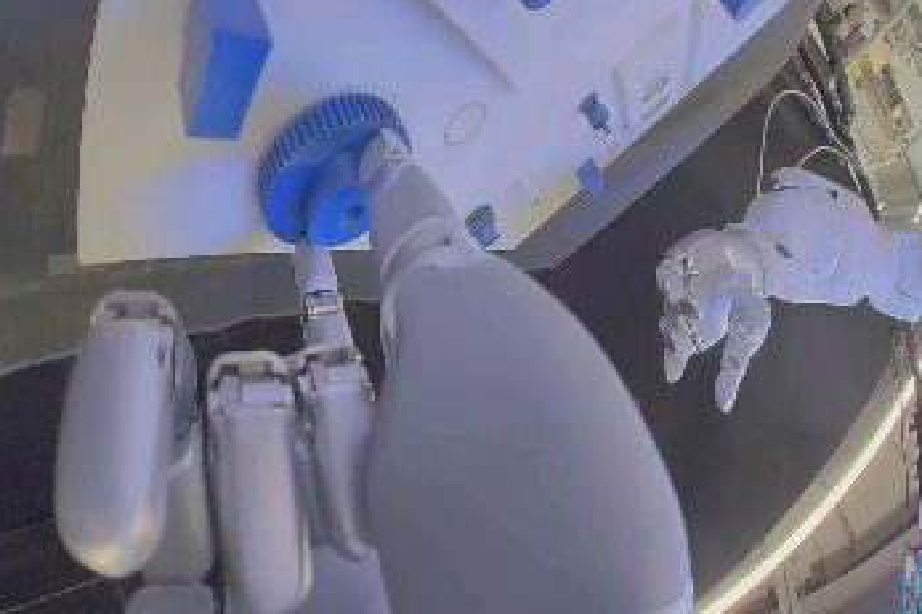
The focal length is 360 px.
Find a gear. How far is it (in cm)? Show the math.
Location: (330, 168)
Edges: (290, 242), (363, 95)
Apparent size = sqrt((363 - 290)^2 + (242 - 95)^2) = 164 px
True size ≈ 5.4 cm
Distance = focal length * true size / apparent size = 360 * 5.4 / 164 = 11.9 cm
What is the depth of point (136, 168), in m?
0.086
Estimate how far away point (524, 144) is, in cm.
20.5
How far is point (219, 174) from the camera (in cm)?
10.9
